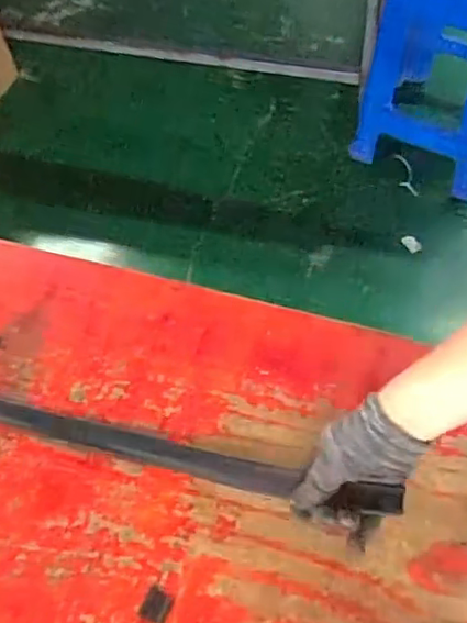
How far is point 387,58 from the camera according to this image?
170.0cm

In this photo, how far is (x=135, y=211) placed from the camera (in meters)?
1.848

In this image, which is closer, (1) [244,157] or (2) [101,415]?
(2) [101,415]

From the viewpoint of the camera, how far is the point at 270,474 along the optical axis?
615 millimetres

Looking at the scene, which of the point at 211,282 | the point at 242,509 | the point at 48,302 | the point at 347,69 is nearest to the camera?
the point at 242,509

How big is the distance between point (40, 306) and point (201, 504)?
0.289 m

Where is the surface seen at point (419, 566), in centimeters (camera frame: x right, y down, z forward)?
(15.6, 21.2, 58.4)

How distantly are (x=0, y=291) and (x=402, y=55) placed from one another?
4.404 feet

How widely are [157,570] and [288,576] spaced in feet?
0.361

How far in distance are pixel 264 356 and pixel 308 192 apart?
1.142 metres

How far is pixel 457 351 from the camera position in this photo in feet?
1.668

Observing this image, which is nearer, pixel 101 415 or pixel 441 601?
pixel 441 601

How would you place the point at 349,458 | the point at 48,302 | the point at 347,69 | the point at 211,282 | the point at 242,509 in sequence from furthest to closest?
the point at 347,69
the point at 211,282
the point at 48,302
the point at 242,509
the point at 349,458

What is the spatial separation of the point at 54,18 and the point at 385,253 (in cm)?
137.8

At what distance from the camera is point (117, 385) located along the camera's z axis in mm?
701

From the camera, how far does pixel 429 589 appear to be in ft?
1.881

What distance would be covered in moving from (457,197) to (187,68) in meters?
0.865

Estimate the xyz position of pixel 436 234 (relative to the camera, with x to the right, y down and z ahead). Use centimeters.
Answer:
(52.6, -19.9, 172.0)

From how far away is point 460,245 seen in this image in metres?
1.707

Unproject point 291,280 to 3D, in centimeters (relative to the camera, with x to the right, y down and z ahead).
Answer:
(14.5, -7.7, 168.4)

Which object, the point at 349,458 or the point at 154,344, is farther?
the point at 154,344

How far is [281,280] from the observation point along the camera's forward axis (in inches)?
66.37

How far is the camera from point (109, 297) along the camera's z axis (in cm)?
76.3
